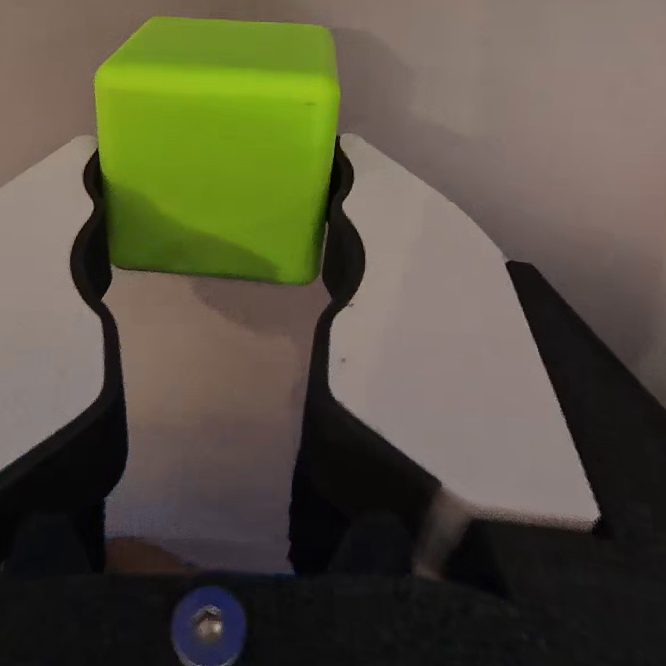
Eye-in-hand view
distance from camera to the point at column 536, row 154 - 17.2 cm.
d_depth(the point at column 173, row 381, the point at column 548, row 126) - 5.7 cm.
the point at column 467, row 347 distance from lens - 8.5 cm.
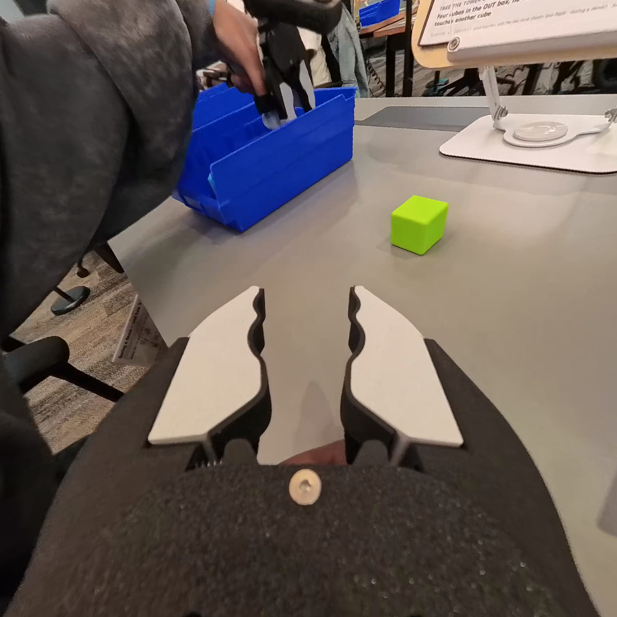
distance from camera to the point at column 529, row 87 - 184.3 cm.
d_depth(the point at column 277, row 122, the point at column 402, row 382) - 34.2 cm.
the point at column 300, row 173 distance from lens - 41.5 cm.
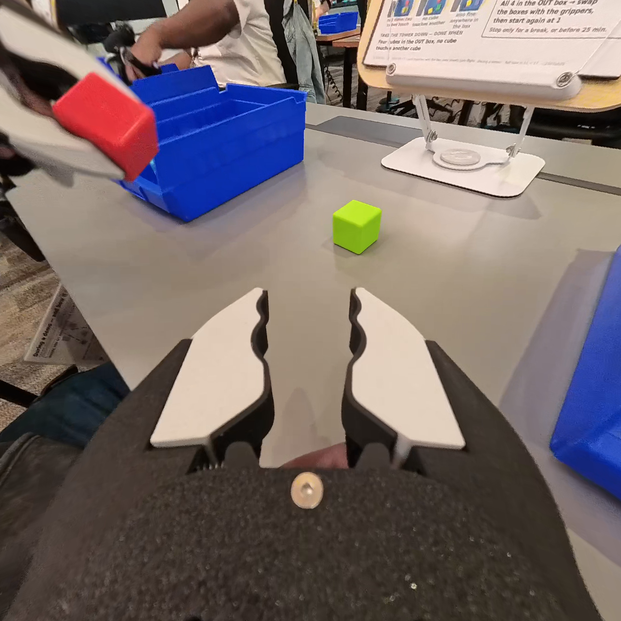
distance from camera to the point at column 515, row 268 - 27.8 cm.
d_depth(the point at column 9, row 262, the point at column 50, row 258) - 125.7 cm.
the point at column 169, row 369 distance from lens - 7.9 cm.
